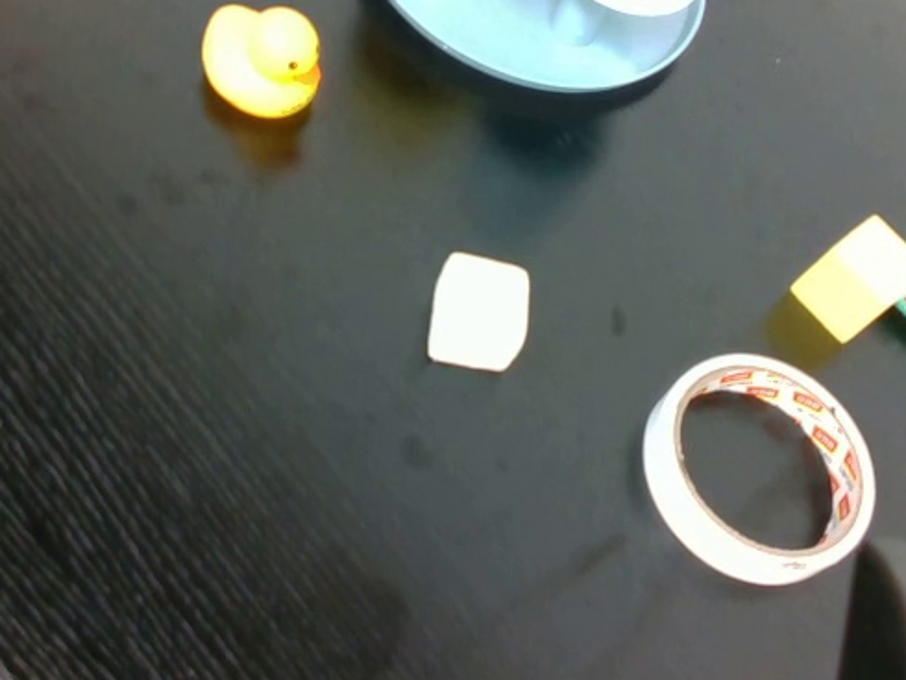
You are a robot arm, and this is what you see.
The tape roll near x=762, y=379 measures 9 cm across.
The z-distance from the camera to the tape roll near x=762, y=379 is 48 cm.
